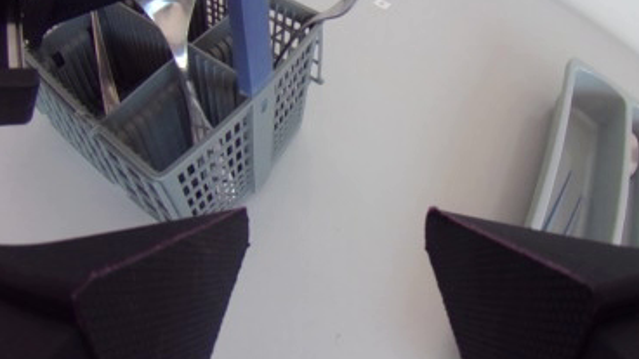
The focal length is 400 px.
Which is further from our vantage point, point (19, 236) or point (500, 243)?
point (19, 236)

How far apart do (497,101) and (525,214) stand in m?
0.133

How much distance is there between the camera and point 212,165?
0.212 metres

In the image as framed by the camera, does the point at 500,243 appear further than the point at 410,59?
No

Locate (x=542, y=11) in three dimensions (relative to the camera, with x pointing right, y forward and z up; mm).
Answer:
(345, 498, 249)

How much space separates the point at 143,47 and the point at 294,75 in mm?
116

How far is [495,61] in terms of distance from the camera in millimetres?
417

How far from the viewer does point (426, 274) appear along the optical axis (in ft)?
0.948

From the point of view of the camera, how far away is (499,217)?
0.318m

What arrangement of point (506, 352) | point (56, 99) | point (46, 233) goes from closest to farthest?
point (506, 352) → point (56, 99) → point (46, 233)

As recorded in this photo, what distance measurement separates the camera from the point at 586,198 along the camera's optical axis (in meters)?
0.333

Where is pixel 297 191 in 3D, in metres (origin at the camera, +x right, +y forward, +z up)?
(-0.017, 0.311, -0.010)

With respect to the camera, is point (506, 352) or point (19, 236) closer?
point (506, 352)

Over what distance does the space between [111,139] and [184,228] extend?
0.143 meters

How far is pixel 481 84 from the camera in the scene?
39.6 cm

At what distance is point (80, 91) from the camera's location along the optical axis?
272 millimetres

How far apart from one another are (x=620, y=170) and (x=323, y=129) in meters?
0.288

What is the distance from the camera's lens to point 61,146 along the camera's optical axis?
0.299m

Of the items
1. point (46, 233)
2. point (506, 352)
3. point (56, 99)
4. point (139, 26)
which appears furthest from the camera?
point (46, 233)

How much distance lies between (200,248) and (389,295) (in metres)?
0.220

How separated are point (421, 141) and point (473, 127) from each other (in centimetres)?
6.2

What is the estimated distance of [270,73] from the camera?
0.198 metres

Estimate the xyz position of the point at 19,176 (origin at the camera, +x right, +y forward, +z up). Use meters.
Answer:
(-0.267, 0.279, -0.010)
